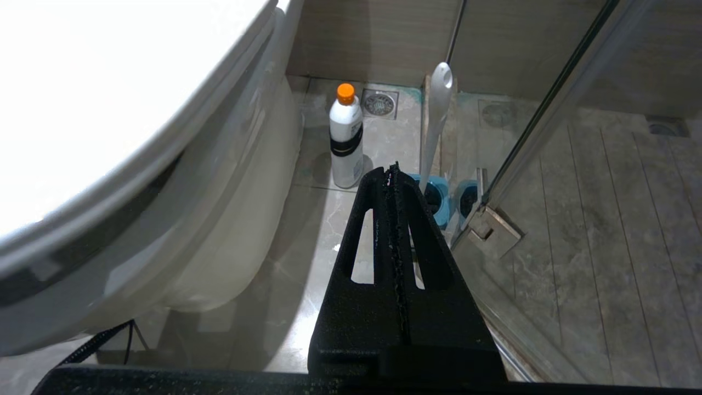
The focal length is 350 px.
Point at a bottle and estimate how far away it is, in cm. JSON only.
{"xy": [344, 113], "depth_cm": 64.1}
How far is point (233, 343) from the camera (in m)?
0.675
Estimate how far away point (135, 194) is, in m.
0.333
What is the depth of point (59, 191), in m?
0.317
